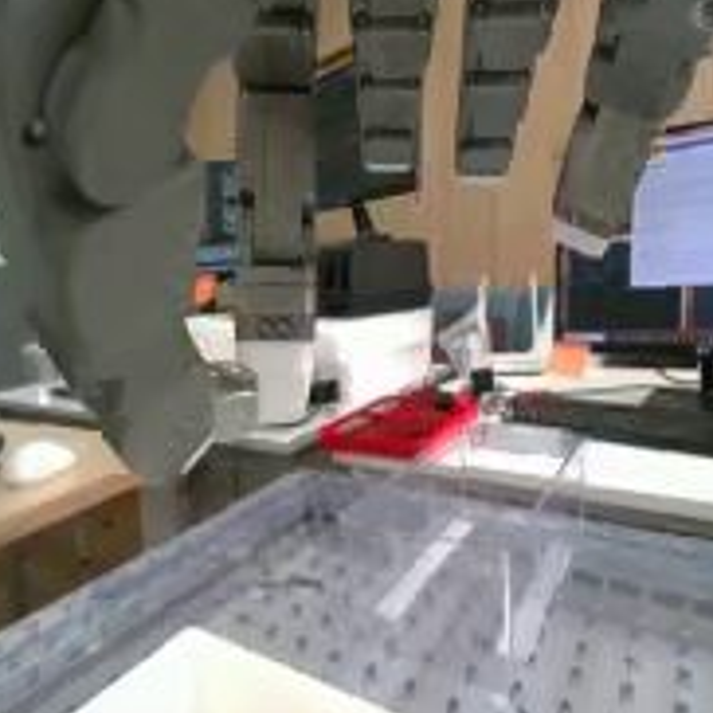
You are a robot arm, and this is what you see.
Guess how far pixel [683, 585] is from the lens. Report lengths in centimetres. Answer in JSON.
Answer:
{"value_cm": 35.7}
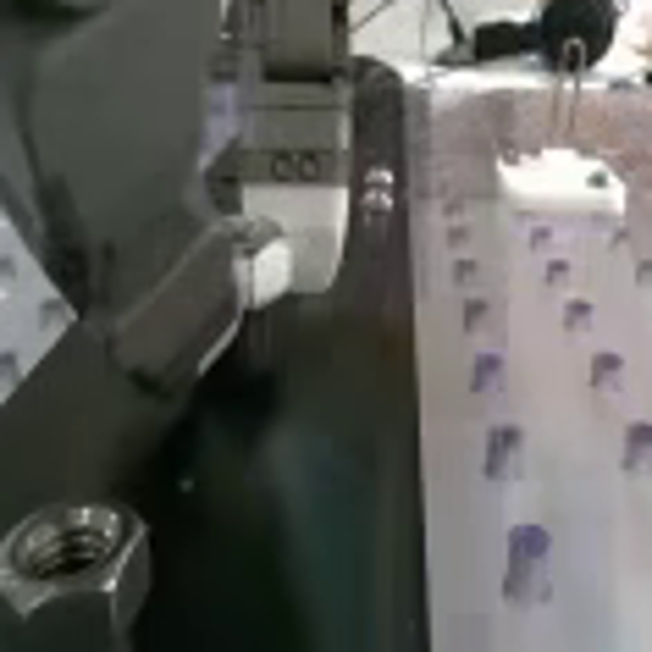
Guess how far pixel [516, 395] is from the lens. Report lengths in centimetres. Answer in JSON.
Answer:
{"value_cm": 14.5}
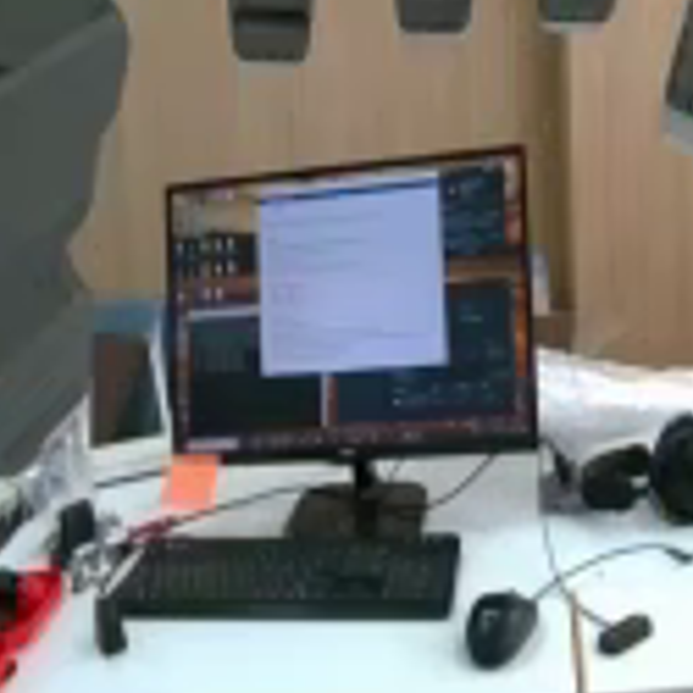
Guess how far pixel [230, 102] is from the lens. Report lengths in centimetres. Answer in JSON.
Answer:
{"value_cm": 272.3}
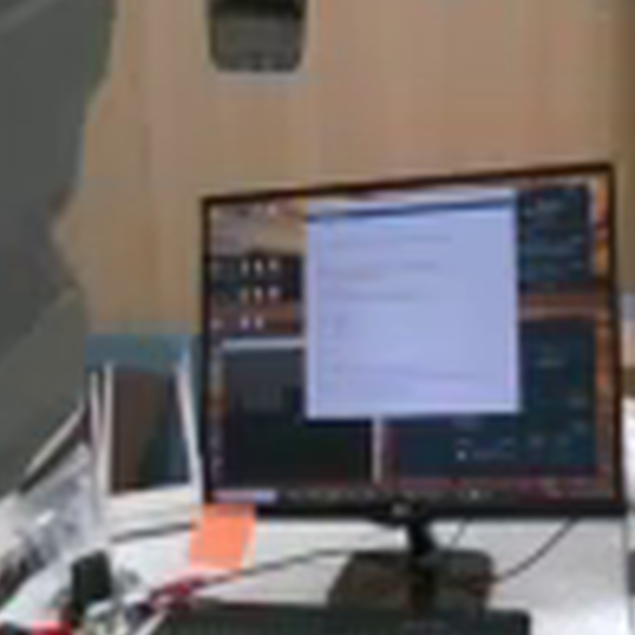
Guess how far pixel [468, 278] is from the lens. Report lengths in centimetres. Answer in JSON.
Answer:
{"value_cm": 110.3}
